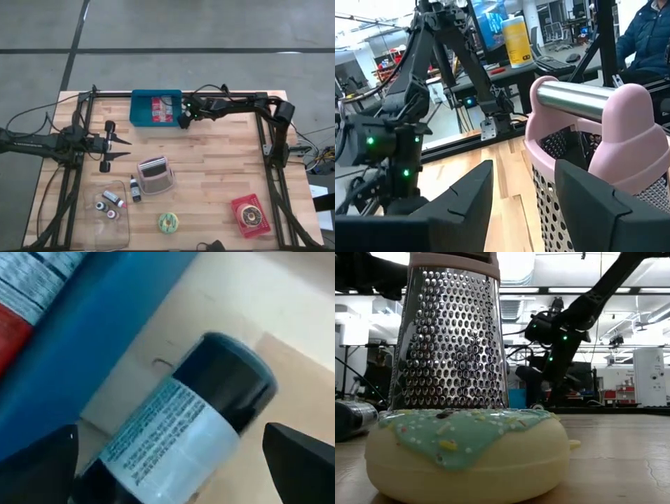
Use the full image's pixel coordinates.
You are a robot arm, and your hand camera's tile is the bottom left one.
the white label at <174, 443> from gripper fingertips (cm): 1.3
